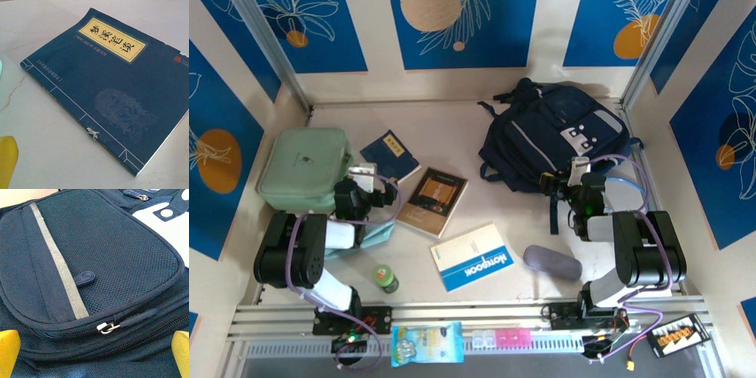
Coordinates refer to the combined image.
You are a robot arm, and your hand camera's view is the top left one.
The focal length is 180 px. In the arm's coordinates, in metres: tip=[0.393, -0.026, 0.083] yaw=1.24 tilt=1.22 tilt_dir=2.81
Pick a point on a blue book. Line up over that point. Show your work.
Blue book: pixel (119, 87)
Where the gripper would land: (109, 182)
Offset right in the image ≈ 0.012 m
Offset up in the image ≈ 0.086 m
Image right, in the arm's axes = (cos(yaw), sin(yaw)) = (cos(1.24), sin(1.24)) = (0.325, 0.946)
Image up, in the arm's axes = (-sin(yaw), cos(yaw)) = (-0.946, 0.325)
Move = offset right * image right + offset up * image up = 0.012 * (0.325, 0.946) + 0.086 * (-0.946, 0.325) = (-0.077, 0.039) m
Goal = tip + move = (0.393, -0.026) + (-0.077, 0.039) = (0.316, 0.013) m
Distance to move = sqrt((-0.077)^2 + 0.039^2) = 0.086 m
Lined up before the move (within 0.02 m)? 0.086 >= 0.02, so no
